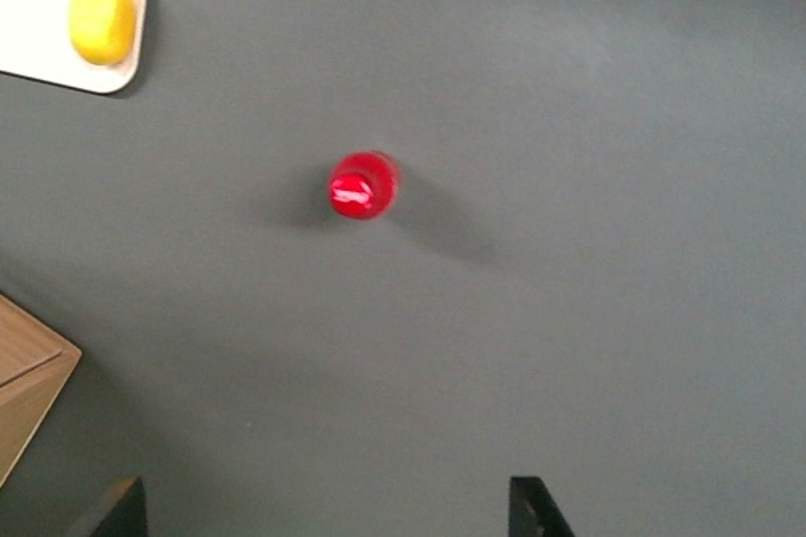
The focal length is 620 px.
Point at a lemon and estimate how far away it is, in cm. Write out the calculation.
Pixel: (101, 12)
Edges: (69, 15), (135, 15)
Size in the image = 135 - 69 = 66 px
True size ≈ 5.4 cm
Distance = focal length * true size / size in the image = 620 * 5.4 / 66 = 50.7 cm
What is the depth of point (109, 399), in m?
0.66
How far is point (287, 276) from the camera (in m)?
0.61
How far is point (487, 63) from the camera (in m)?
0.55
